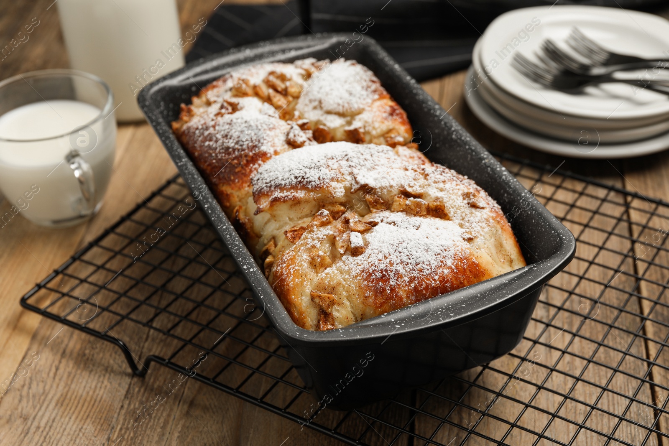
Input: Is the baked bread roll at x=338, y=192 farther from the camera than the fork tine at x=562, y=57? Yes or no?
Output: no
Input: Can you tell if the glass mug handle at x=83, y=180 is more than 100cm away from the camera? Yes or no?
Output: no
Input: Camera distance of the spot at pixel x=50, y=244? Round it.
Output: The spot at pixel x=50, y=244 sits about 70cm away.
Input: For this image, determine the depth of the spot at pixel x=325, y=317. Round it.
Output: About 51cm.
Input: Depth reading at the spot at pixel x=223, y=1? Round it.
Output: Roughly 97cm.
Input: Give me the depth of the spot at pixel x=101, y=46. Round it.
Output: Depth: 78cm.
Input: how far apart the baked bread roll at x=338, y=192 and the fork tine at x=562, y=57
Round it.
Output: Estimated: 30cm.
